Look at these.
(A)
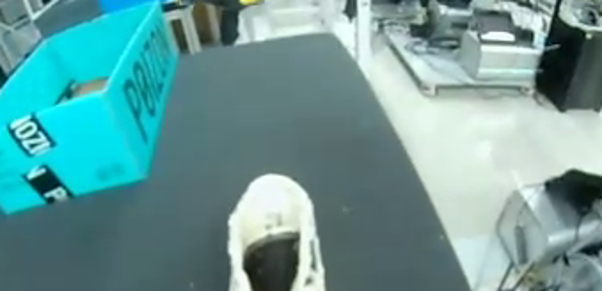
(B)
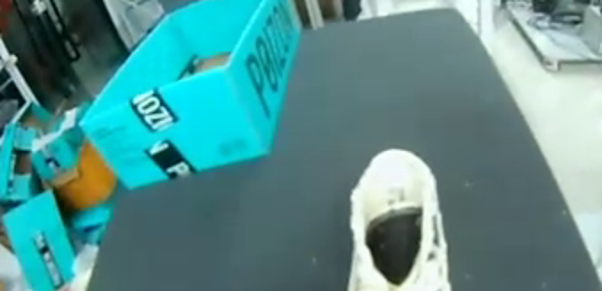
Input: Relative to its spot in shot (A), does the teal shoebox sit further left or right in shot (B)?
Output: right
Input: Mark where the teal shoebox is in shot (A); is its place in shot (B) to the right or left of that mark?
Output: right
